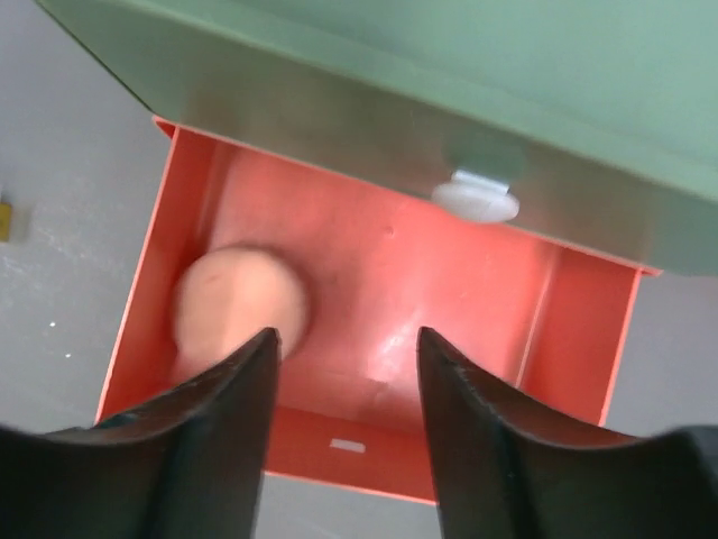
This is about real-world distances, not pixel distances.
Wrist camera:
Can you estimate how far point 219,335 is from point 678,111? A rough figure will do. Tell me briefly.
They're about 18 cm apart.
Please verify whether the lens is less than 30 cm from point 219,335. Answer yes or no.
yes
How much deeper does point 651,430 sit in the image than point 678,111? A rough figure will do. Tell me briefly.
Point 651,430 is 24 cm farther back.
Quick one: how much further out is point 360,286 than point 691,170? A rough figure will do. Tell me briefly.
13 cm, approximately.
How far from point 507,235 is point 651,430? A rough figure will do. Tell me briefly.
~22 cm
Estimate how far from the lens point 507,235 is. A rough figure will do. Tell me briefly.
Roughly 22 cm from the viewpoint.
